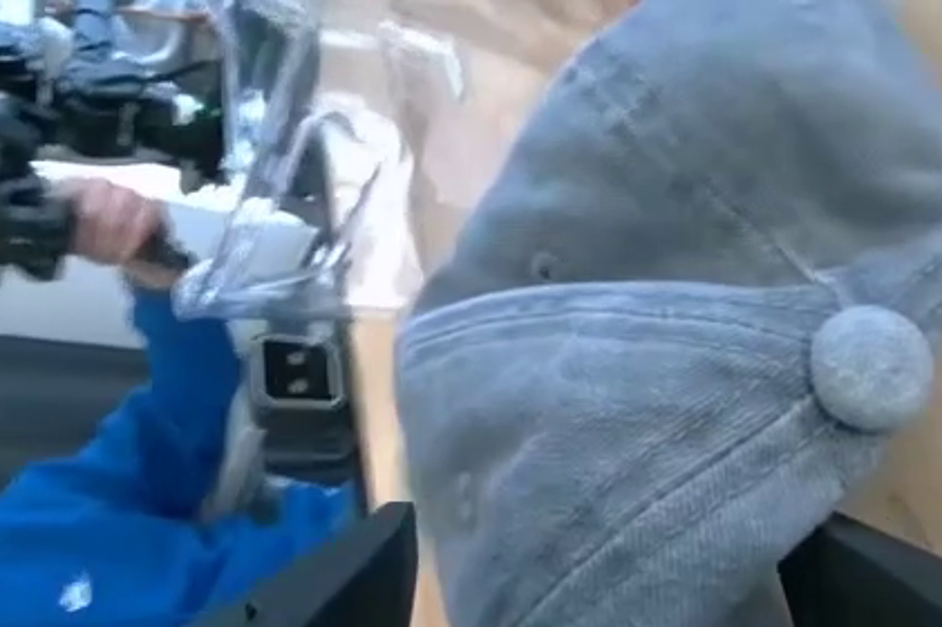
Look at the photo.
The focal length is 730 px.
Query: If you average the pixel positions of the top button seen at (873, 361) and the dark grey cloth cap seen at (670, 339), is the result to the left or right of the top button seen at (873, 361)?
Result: left
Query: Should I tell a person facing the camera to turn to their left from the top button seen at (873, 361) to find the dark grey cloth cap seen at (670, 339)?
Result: no
